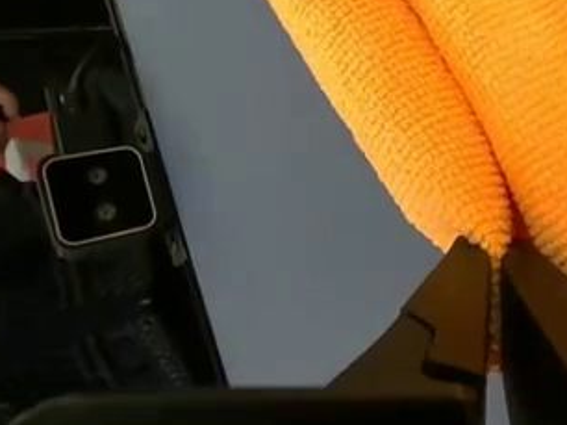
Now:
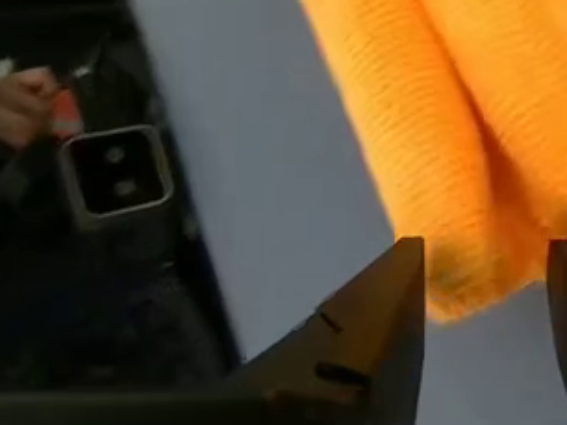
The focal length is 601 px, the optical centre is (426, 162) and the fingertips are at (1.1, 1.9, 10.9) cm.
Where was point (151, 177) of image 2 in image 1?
[138, 200]
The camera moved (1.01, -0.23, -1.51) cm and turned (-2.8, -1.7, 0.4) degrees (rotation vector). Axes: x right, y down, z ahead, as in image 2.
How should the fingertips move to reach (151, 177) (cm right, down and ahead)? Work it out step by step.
In image 1: (138, 200)
Lens distortion: small
Corrected for the turn = (138, 200) rotated by (2.8, 1.7, -0.4) degrees = (160, 172)
Shift in x = 160 - 151 = 9 px, too small to triangulate
Depth: about 32.6 cm
Right of the camera = (x - centre x) * depth / focal length = (151 - 426) * 32.6 / 601 = -14.9 cm
Down from the camera = (y - centre y) * depth / focal length = (177 - 162) * 32.6 / 601 = 0.8 cm
From the fingertips = (right, down, depth) - fingertips = (-14.9, 0.8, 32.6) - (1.1, 1.9, 10.9) = (-16.0, -1.1, 21.7) cm
Between the fingers? no
